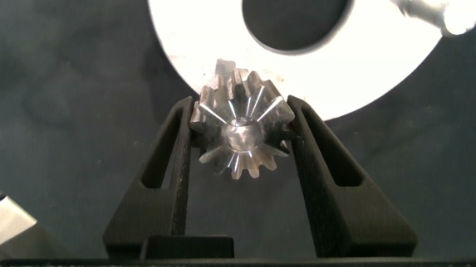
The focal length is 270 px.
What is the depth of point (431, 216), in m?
0.200
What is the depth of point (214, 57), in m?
0.140
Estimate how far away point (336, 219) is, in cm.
6.8
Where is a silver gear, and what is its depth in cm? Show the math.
Position in the image: (242, 116)
Endpoints: (196, 103), (284, 144)
Size in the image = √((284 − 196)² + (144 − 103)²) = 97 px
Real size ≈ 3.9 cm
Depth = focal length × real size / size in the image = 270 × 3.9 / 97 = 10.9 cm
